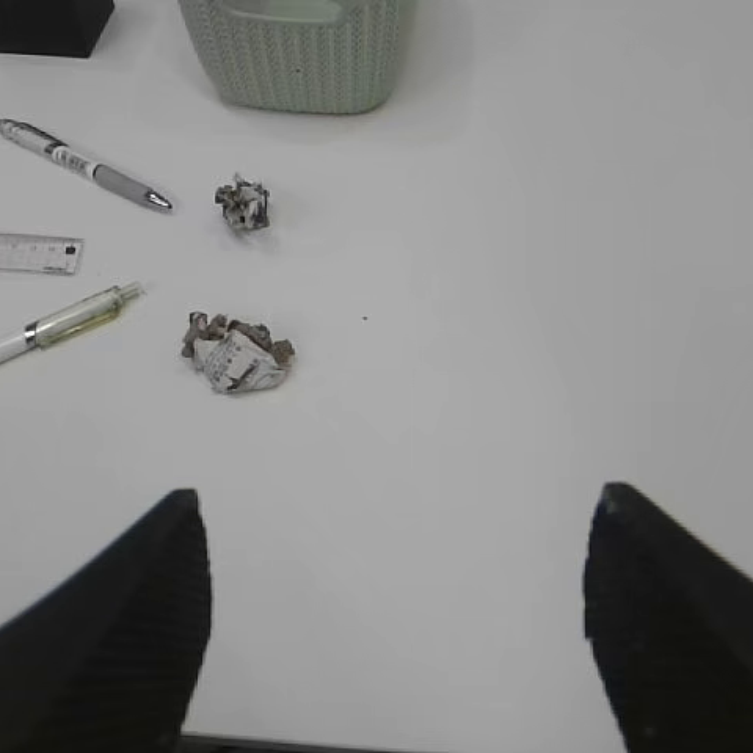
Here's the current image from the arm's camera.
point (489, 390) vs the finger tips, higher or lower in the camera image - higher
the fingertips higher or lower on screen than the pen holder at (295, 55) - lower
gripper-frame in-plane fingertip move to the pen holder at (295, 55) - 5.3 centimeters left and 3.9 centimeters up
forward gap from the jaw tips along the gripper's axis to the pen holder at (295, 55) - 41.1 centimeters
